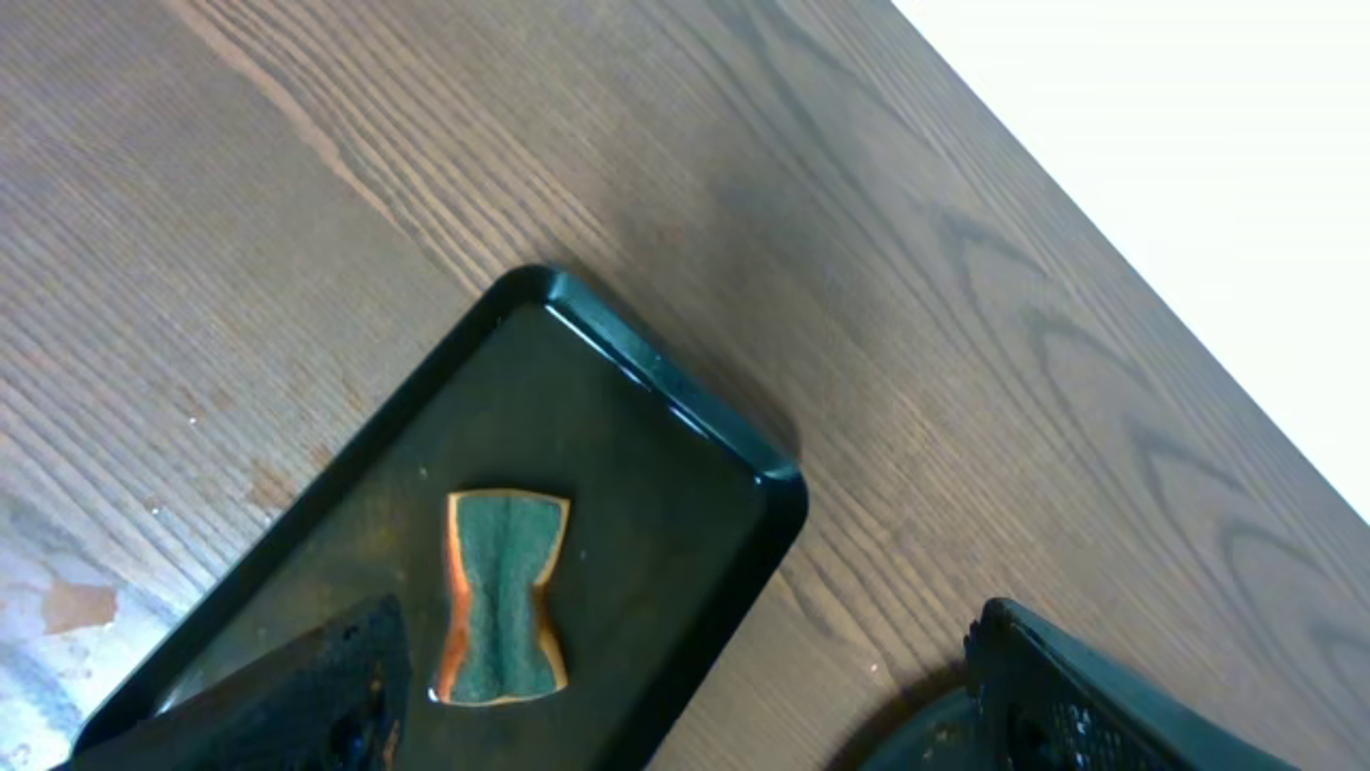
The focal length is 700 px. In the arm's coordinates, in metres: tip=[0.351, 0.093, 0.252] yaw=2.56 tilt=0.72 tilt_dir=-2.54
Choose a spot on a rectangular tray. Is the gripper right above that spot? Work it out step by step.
Rectangular tray: pixel (544, 405)
Spot straight below the gripper: (521, 560)
Offset right in the picture ~ 0.010 m
Offset up in the picture ~ 0.075 m
Picture right, in the arm's axes = (cos(yaw), sin(yaw)) = (cos(2.56), sin(2.56)) = (-0.836, 0.549)
Picture up, in the arm's axes = (-sin(yaw), cos(yaw)) = (-0.549, -0.836)
Move = offset right * picture right + offset up * picture up = 0.010 * (-0.836, 0.549) + 0.075 * (-0.549, -0.836) = (-0.050, -0.057) m
Target = tip + move = (0.351, 0.093) + (-0.050, -0.057) = (0.301, 0.036) m
Length of the move = sqrt((-0.050)**2 + (-0.057)**2) = 0.076 m
Lined up (within 0.02 m)? 0.076 >= 0.02, so no
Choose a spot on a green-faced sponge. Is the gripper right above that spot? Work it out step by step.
Green-faced sponge: pixel (501, 664)
Spot straight below the gripper: (521, 560)
Offset right in the picture ~ -0.006 m
Offset up in the picture ~ -0.045 m
Picture right, in the arm's axes = (cos(yaw), sin(yaw)) = (cos(2.56), sin(2.56)) = (-0.836, 0.549)
Picture up, in the arm's axes = (-sin(yaw), cos(yaw)) = (-0.549, -0.836)
Move = offset right * picture right + offset up * picture up = -0.006 * (-0.836, 0.549) + (-0.045) * (-0.549, -0.836) = (0.030, 0.034) m
Target = tip + move = (0.351, 0.093) + (0.030, 0.034) = (0.381, 0.127) m
Length of the move = sqrt(0.030**2 + 0.034**2) = 0.045 m
Lined up (within 0.02 m)? 0.045 >= 0.02, so no
